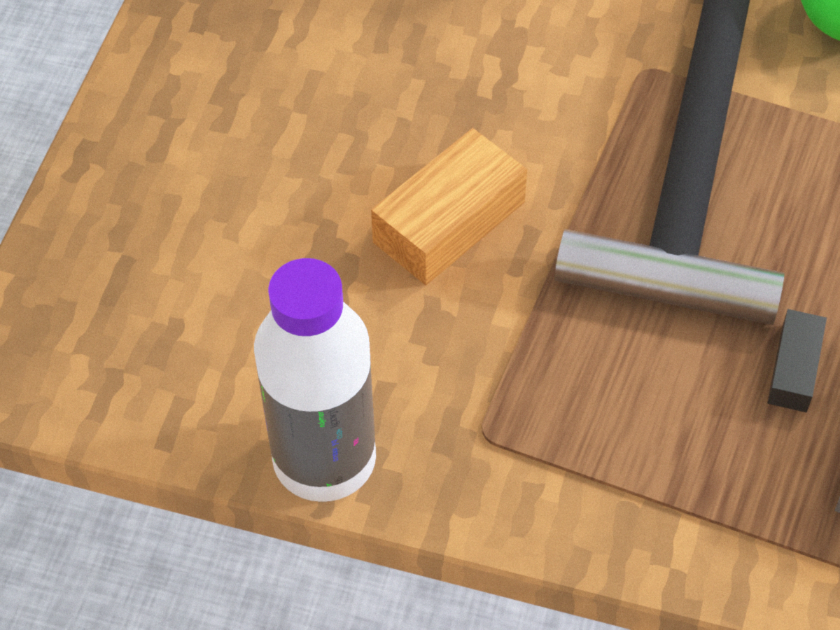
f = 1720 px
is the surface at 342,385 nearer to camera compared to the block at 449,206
Yes
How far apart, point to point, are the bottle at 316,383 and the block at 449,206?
Approx. 177 millimeters
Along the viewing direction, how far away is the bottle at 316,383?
Approx. 721 millimeters
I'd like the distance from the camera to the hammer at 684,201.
Approx. 867 millimeters
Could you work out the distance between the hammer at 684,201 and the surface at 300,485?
Approx. 243 millimeters
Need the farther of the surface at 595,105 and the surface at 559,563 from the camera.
The surface at 595,105
